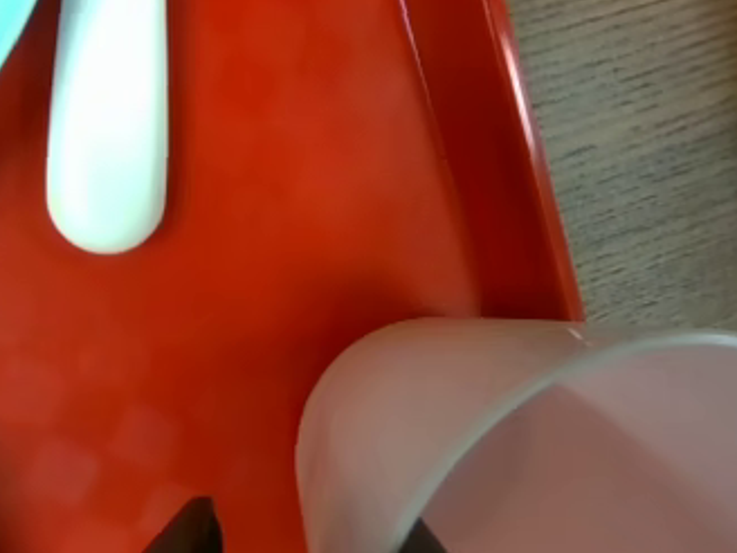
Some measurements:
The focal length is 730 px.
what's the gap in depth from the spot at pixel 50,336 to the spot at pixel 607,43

Relative to the spot at pixel 50,336, the spot at pixel 607,43 is further back by 0.045 meters.

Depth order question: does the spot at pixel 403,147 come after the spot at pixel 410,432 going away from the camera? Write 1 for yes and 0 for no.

1

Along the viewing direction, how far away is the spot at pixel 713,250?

Judging by eye, the spot at pixel 713,250 is 0.202 meters from the camera.

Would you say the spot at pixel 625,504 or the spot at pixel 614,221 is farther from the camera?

Depth comparison of the spot at pixel 625,504 and the spot at pixel 614,221: the farther is the spot at pixel 614,221.

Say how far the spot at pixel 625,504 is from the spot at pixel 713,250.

The 3D distance between the spot at pixel 625,504 and the spot at pixel 713,250 comes to 0.097 meters.

